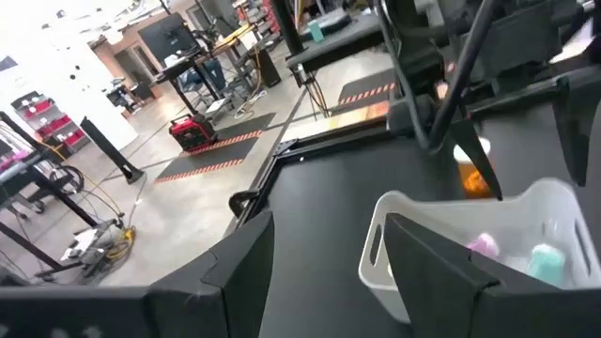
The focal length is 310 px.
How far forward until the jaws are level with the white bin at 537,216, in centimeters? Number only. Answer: 19.9
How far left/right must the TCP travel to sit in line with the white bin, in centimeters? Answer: 24.7 to the right
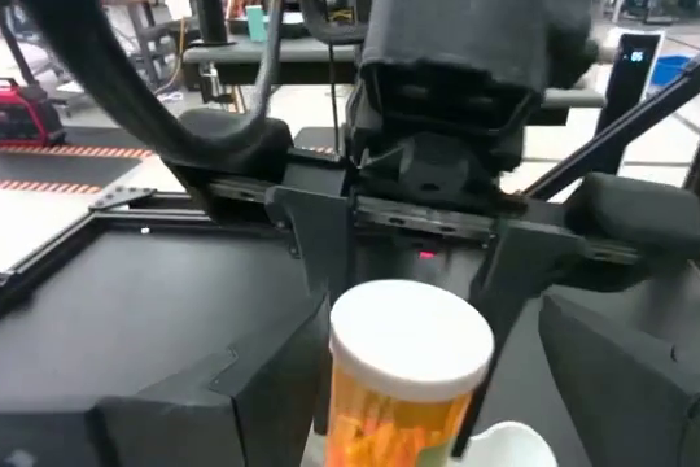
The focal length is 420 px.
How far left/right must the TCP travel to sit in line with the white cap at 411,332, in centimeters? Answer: 0.7 to the left
